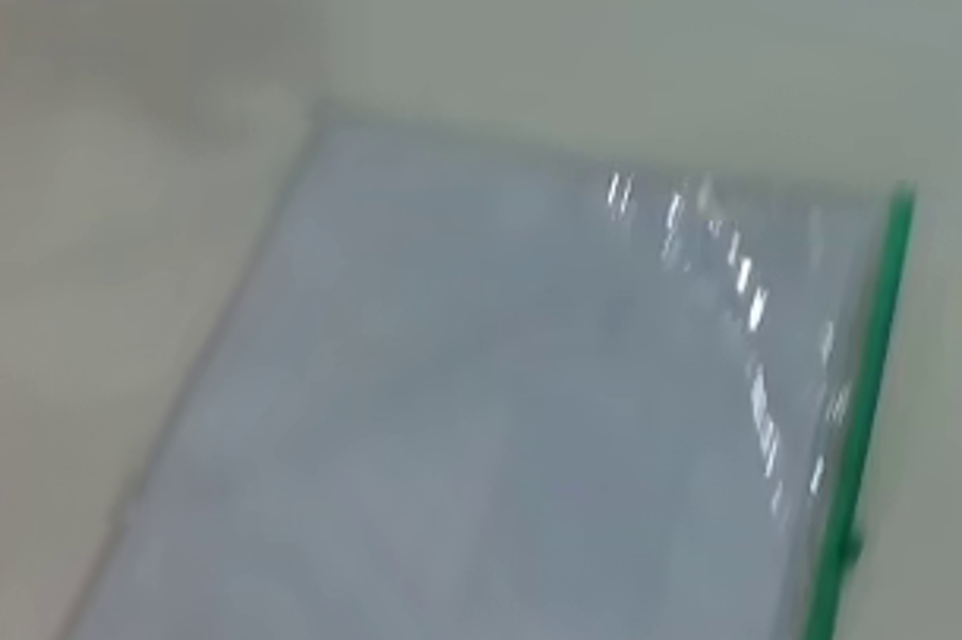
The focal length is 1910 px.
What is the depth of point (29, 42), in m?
0.755
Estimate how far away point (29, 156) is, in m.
0.723
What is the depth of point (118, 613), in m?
0.620
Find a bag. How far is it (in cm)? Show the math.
Location: (490, 556)
Endpoints: (139, 477), (827, 620)
Apparent size = sqrt((827 - 139)**2 + (620 - 477)**2) = 703 px
Physical size ~ 23.7 cm
Depth = focal length * physical size / apparent size = 1910 * 23.7 / 703 = 64.4 cm
